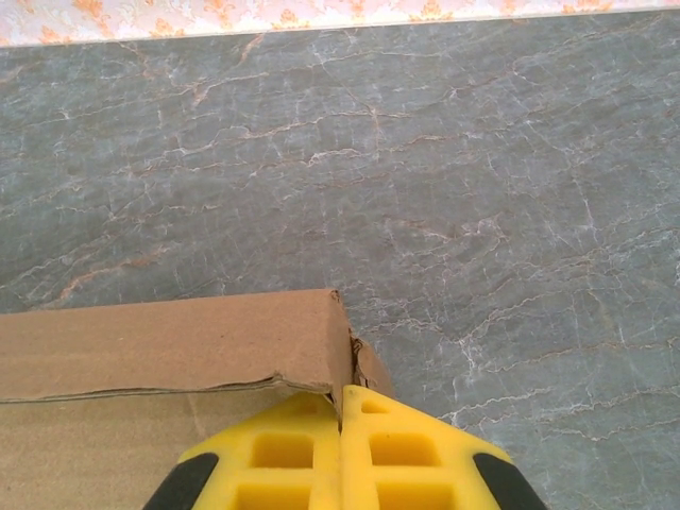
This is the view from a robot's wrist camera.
* **depth reading for the surface at (158,61):** 42cm
* **distance from camera to the surface at (432,193):** 31cm
* **depth separation the surface at (531,284) to the surface at (374,113):** 8cm
* **distance from camera to the surface at (547,278):** 27cm
* **measured distance the surface at (531,284) to the surface at (432,193):** 9cm
* **viewer distance to the surface at (511,407):** 24cm
